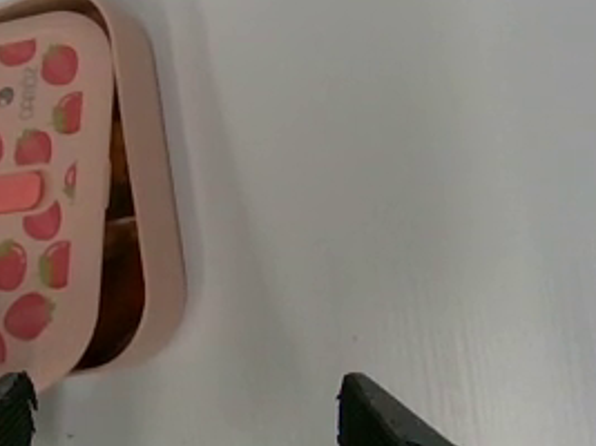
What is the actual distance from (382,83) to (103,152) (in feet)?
0.421

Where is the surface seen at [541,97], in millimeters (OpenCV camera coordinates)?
(99, -52, 376)

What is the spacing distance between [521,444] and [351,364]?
7.9 centimetres

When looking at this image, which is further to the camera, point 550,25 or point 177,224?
point 177,224

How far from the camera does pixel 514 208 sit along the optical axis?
0.377 metres

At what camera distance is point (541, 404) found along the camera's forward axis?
0.367 m

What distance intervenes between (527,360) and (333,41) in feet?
0.542

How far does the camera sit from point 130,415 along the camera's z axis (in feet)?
1.428

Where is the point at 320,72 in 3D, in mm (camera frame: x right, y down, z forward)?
(9, -69, 411)

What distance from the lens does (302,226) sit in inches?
16.11

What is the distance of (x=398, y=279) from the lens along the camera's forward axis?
39.2 centimetres

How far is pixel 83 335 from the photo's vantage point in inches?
15.04

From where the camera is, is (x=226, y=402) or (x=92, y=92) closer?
(x=92, y=92)

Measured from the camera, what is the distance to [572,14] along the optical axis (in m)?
0.374

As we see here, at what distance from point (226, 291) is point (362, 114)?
104 millimetres

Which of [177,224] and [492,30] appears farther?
[177,224]

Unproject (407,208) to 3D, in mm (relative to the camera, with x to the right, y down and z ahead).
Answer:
(47, -6, 392)

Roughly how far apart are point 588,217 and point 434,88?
8.5 cm

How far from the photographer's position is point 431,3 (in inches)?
15.55

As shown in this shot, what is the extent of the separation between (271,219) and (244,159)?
0.107 ft

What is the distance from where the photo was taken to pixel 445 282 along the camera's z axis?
38.5 centimetres
